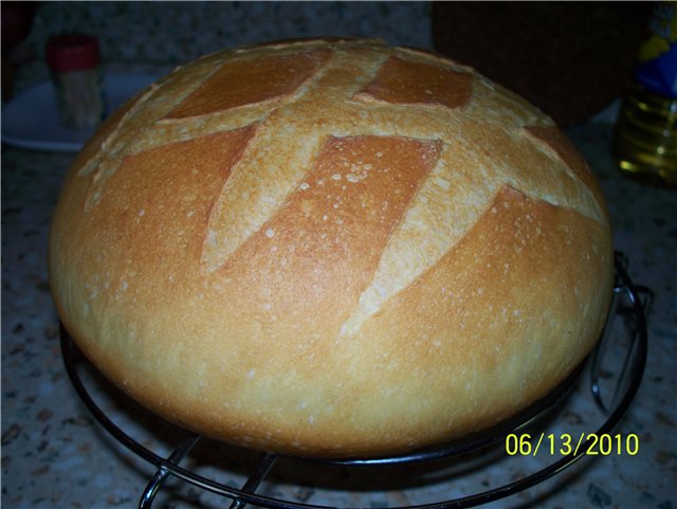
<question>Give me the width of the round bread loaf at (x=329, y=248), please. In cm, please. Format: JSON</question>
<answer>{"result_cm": 28}</answer>
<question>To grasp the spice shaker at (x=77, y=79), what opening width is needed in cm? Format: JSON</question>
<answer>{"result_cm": 4}</answer>
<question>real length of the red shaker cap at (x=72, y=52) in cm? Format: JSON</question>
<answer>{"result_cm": 4}</answer>
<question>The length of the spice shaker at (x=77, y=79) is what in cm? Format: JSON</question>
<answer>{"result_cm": 8}</answer>
